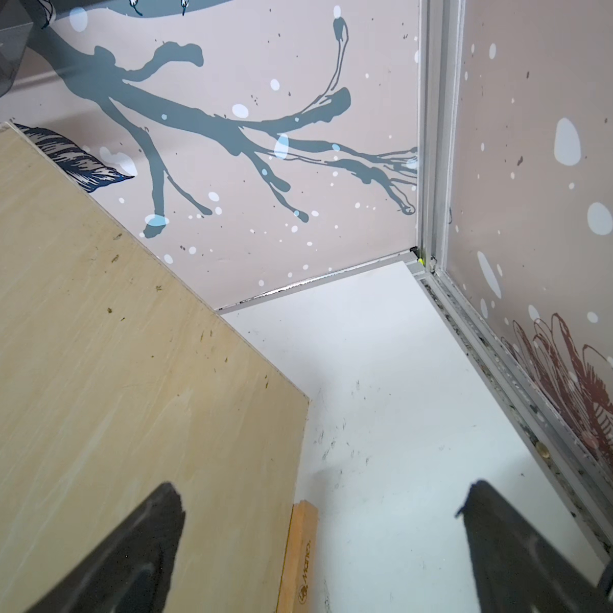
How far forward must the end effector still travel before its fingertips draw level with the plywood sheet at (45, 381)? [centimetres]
7.3 centimeters

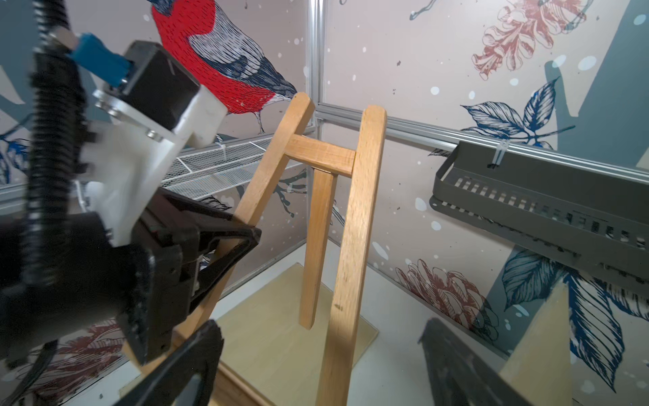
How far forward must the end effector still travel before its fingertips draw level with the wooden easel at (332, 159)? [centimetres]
11.5 centimeters

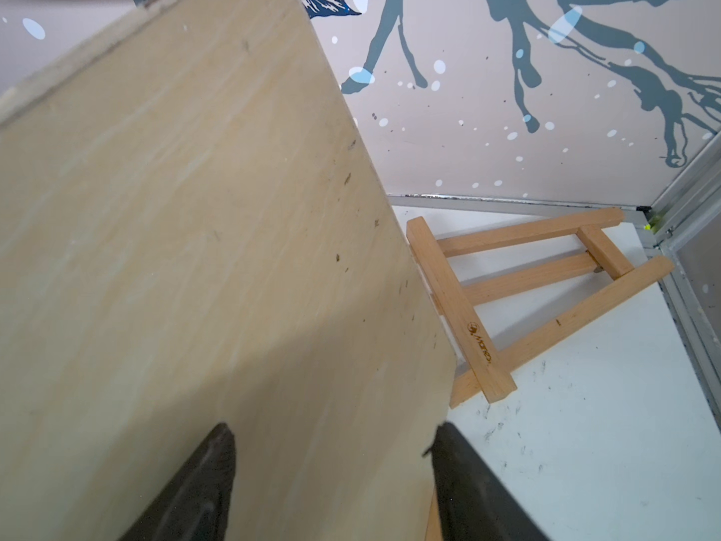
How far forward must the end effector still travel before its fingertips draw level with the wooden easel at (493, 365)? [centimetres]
15.8 centimeters

